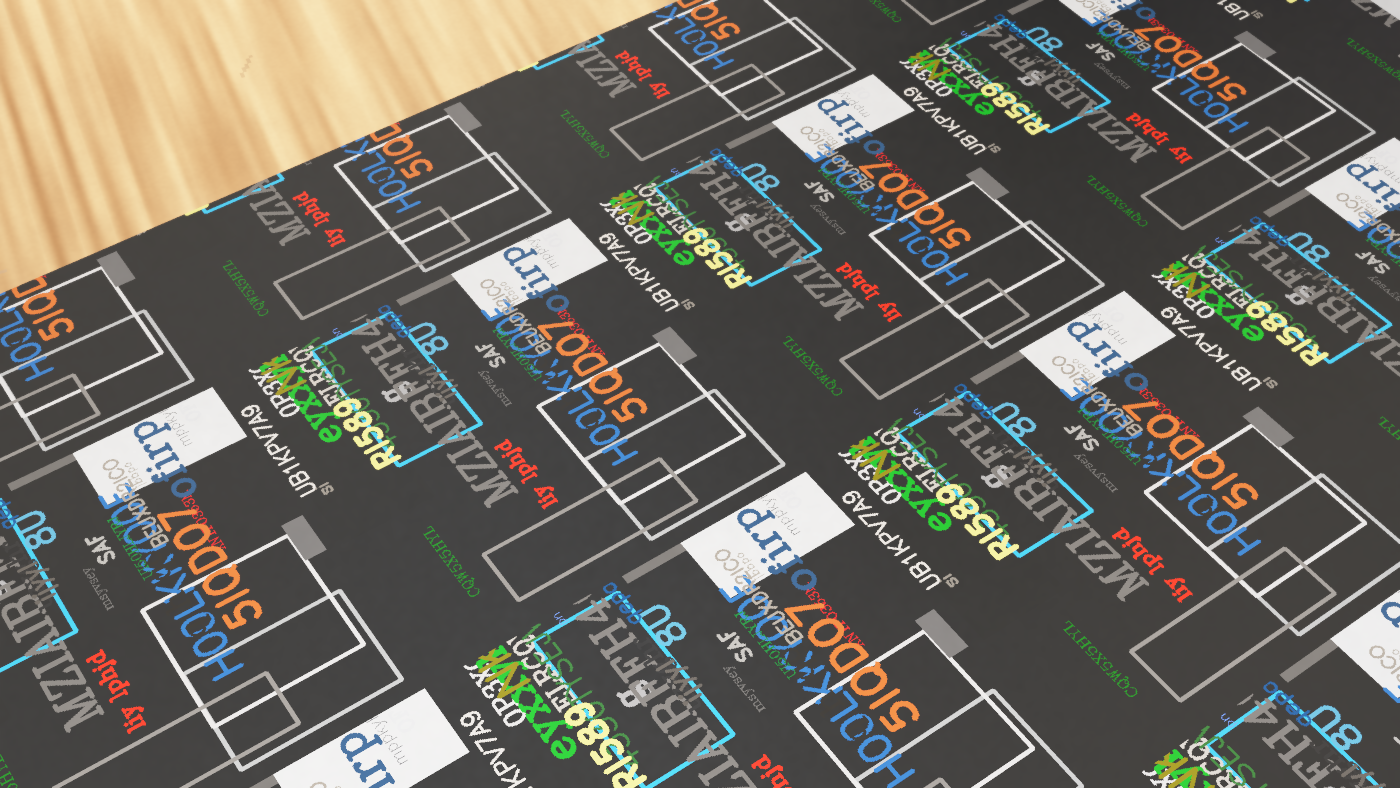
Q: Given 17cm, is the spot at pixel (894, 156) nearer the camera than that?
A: no
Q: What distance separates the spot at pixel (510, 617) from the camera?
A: The camera is 21.9cm from the spot at pixel (510, 617).
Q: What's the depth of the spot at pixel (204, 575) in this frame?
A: It's 22.2cm away.
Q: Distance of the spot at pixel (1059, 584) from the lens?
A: Somewhere near 22.3cm.
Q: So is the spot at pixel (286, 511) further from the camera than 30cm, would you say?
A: no
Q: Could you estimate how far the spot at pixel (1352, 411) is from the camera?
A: It's about 24.1cm away.
